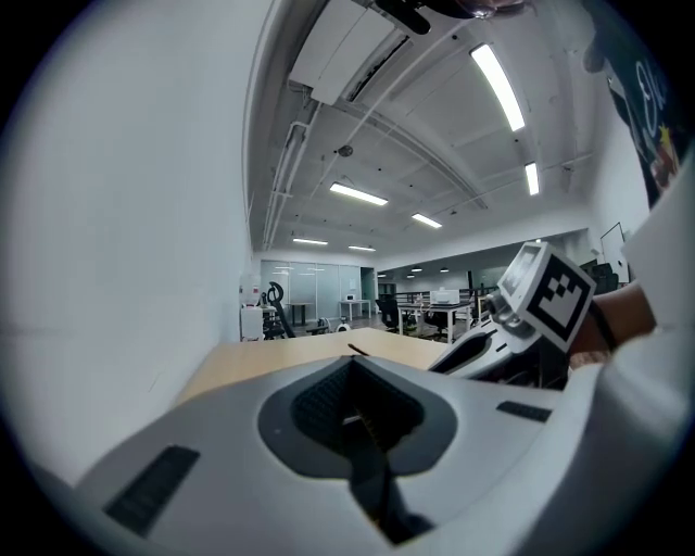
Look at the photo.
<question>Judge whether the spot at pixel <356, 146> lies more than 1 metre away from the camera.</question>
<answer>Yes.</answer>
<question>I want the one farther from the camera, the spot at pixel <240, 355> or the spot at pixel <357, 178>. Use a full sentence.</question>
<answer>Comparing the spot at pixel <357, 178> and the spot at pixel <240, 355>, the more distant object is the spot at pixel <357, 178>.</answer>
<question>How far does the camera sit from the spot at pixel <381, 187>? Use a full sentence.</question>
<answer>The spot at pixel <381, 187> appears at a camera distance of 3.45 metres.</answer>
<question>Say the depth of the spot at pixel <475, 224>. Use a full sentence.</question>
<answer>The distance from the camera to the spot at pixel <475, 224> is 4.04 metres.</answer>
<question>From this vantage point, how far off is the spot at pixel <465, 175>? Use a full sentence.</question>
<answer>The estimated depth of the spot at pixel <465, 175> from the camera is 2.68 metres.</answer>
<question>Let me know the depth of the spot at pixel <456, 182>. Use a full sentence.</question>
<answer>The camera is separated from the spot at pixel <456, 182> by 2.85 metres.</answer>
